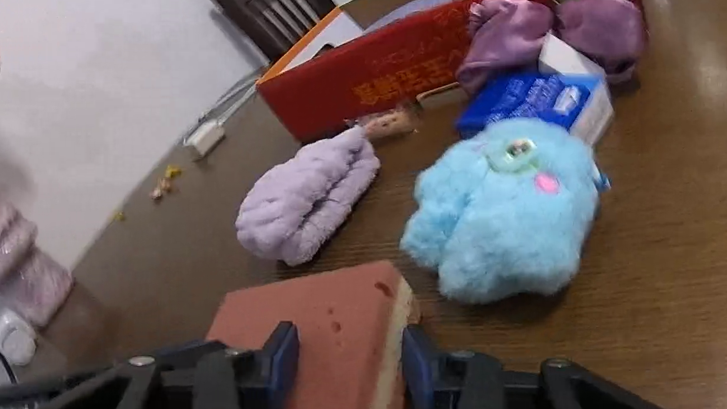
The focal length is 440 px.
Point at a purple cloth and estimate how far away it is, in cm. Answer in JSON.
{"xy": [304, 198], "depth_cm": 24.5}
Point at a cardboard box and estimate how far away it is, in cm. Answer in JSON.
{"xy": [317, 92], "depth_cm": 35.8}
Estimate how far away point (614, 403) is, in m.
0.067
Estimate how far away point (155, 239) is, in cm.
46.7
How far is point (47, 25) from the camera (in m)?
0.612
